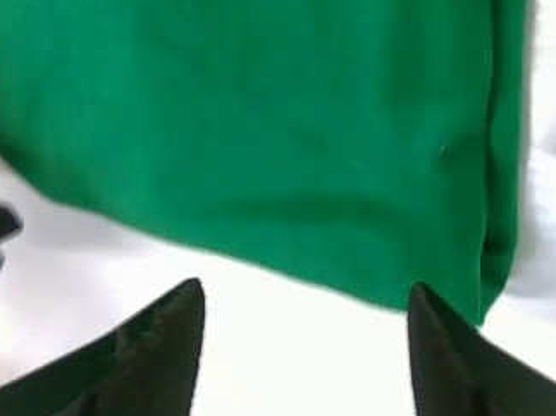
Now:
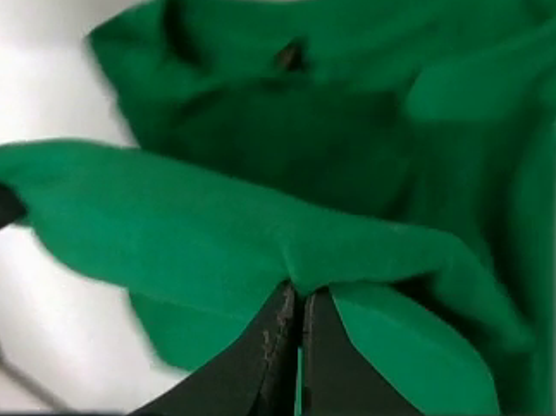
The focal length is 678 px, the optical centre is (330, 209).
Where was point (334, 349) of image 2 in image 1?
on the gripper
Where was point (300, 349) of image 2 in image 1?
on the gripper
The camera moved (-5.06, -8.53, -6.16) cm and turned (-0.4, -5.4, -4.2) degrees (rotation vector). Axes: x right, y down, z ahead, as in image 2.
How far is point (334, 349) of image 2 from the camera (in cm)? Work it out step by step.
Match in image 1: it moves with the camera, so can't triangulate
Depth ≈ 10.4 cm
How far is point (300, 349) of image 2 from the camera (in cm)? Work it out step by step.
Match in image 1: it moves with the camera, so can't triangulate
Depth ≈ 11.1 cm
